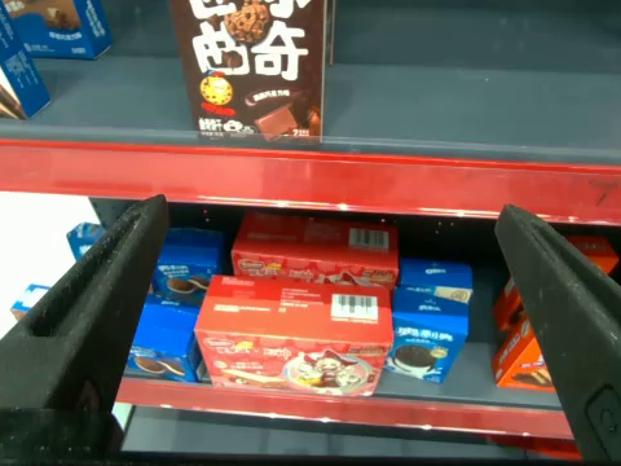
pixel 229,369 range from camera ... 0.50 m
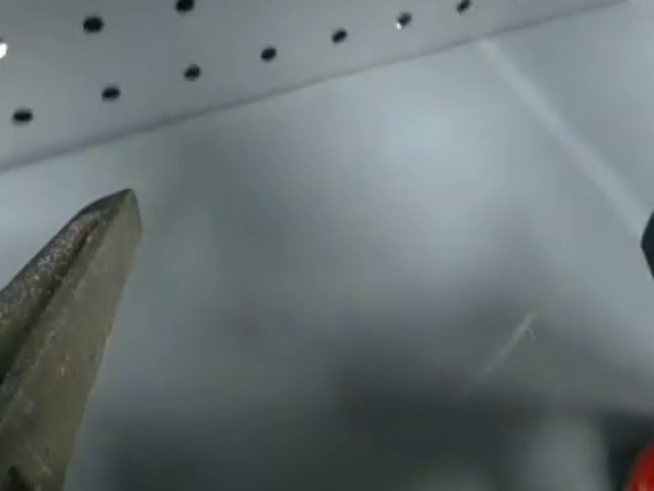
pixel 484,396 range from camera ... 0.15 m
